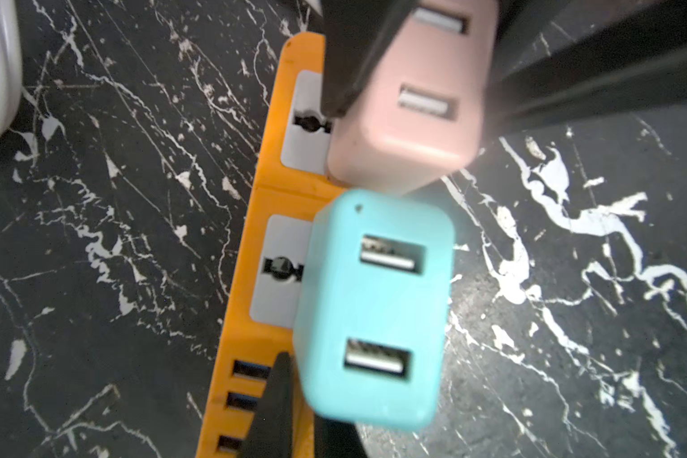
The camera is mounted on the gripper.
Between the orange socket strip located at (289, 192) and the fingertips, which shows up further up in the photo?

the orange socket strip located at (289, 192)

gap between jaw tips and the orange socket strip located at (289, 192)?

~0.054 meters

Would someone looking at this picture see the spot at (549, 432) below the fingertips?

yes

